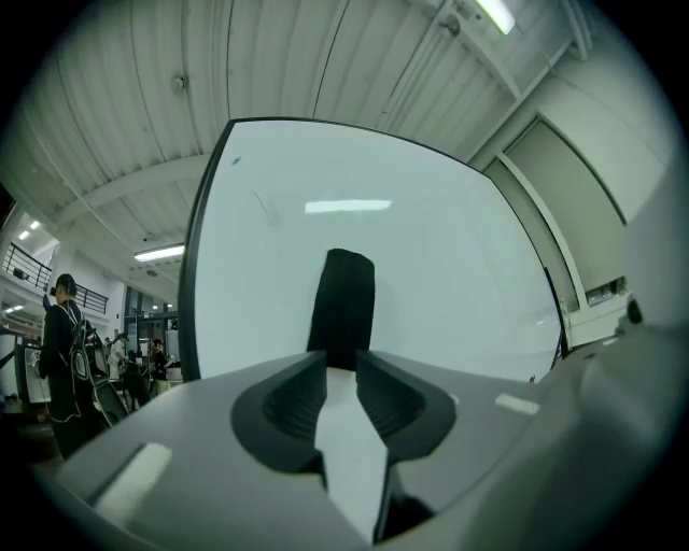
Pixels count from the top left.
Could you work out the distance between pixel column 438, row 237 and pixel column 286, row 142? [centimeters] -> 31.2 cm
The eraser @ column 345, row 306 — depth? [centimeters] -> 14.3 cm
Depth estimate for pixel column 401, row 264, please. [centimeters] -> 19.9 cm
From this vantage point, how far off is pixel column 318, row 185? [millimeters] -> 211 mm
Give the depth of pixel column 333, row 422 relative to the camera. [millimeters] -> 116 mm
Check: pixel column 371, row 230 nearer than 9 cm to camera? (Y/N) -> N
